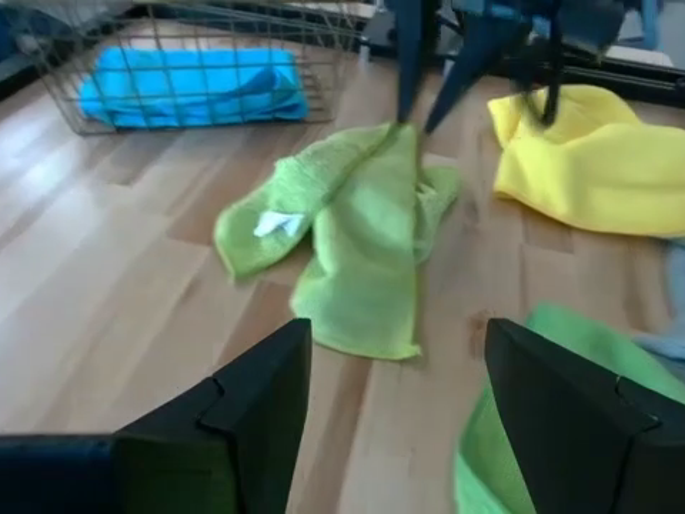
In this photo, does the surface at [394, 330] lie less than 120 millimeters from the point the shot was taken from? No
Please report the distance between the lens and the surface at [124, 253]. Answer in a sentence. The distance from the camera to the surface at [124, 253] is 332 millimeters.
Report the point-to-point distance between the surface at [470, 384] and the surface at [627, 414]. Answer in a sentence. The actual distance between the surface at [470, 384] and the surface at [627, 414] is close to 219 millimeters.
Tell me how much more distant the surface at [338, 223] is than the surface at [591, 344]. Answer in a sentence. The surface at [338, 223] is farther from the camera than the surface at [591, 344] by 49 millimeters.
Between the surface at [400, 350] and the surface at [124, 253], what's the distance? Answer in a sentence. The distance separating the surface at [400, 350] and the surface at [124, 253] is roughly 204 millimeters.
